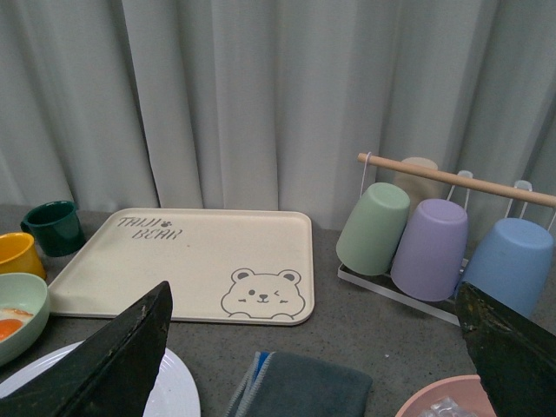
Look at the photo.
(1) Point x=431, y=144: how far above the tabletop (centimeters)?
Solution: 17.0 cm
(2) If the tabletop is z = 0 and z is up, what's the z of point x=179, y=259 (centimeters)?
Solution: 0.0 cm
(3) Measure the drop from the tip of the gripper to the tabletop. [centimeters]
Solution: 27.7 cm
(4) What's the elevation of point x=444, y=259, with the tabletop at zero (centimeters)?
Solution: 11.5 cm
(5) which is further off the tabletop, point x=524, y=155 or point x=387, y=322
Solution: point x=524, y=155
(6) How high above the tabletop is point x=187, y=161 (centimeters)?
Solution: 12.2 cm
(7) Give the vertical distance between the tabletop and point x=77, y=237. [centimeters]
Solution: 2.1 cm
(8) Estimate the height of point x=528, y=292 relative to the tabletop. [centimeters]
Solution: 10.6 cm
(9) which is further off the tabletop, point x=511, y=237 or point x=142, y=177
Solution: point x=511, y=237
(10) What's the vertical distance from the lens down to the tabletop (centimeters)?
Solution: 34.7 cm
